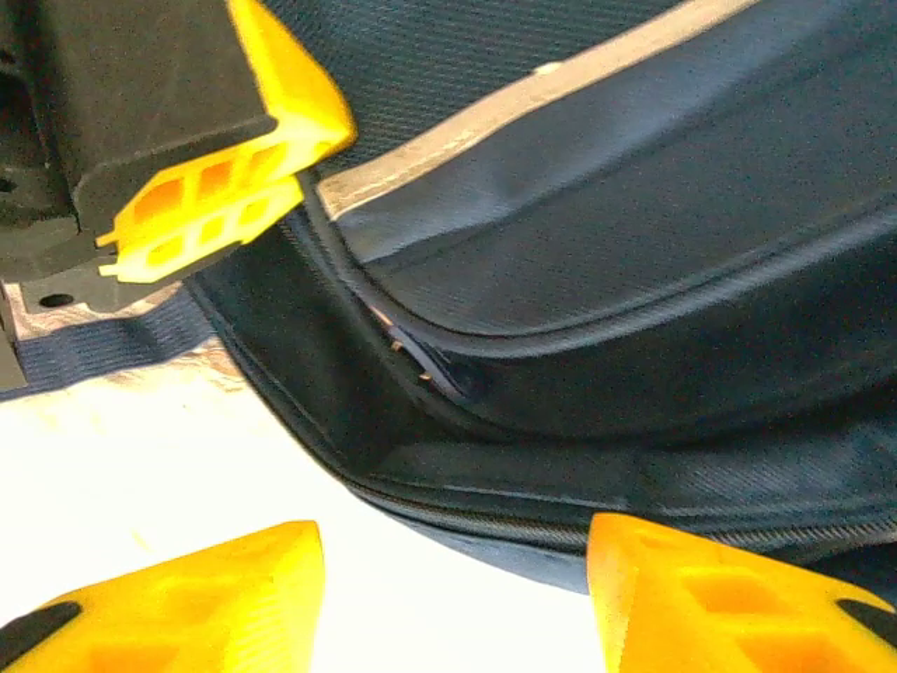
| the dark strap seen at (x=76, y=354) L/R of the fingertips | Left |
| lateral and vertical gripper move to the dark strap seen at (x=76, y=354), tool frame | Left: 16 cm, down: 3 cm |
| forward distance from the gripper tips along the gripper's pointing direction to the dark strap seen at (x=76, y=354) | 13 cm |
